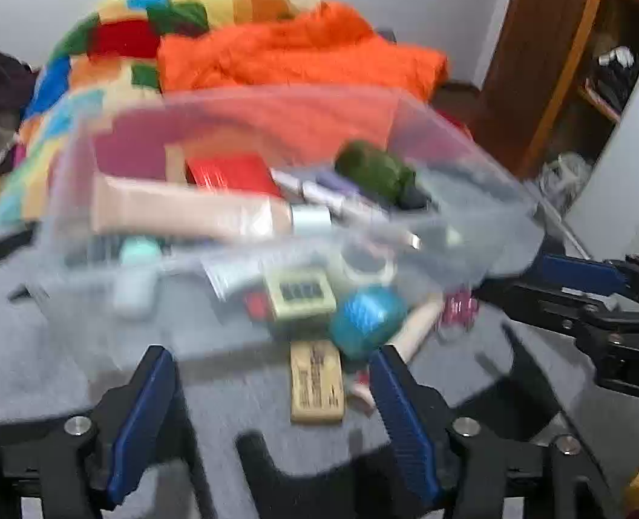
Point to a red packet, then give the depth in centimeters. (x=236, y=173), 24.4 cm
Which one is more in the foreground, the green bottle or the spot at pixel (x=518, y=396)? spot at pixel (x=518, y=396)
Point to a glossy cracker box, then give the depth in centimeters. No glossy cracker box in this image
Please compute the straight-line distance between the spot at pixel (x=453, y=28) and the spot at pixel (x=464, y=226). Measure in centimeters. 232.2
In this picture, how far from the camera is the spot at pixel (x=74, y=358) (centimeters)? 13.5
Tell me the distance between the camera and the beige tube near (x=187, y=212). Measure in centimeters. 20.6
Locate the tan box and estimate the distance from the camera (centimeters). (x=316, y=381), 16.6 cm
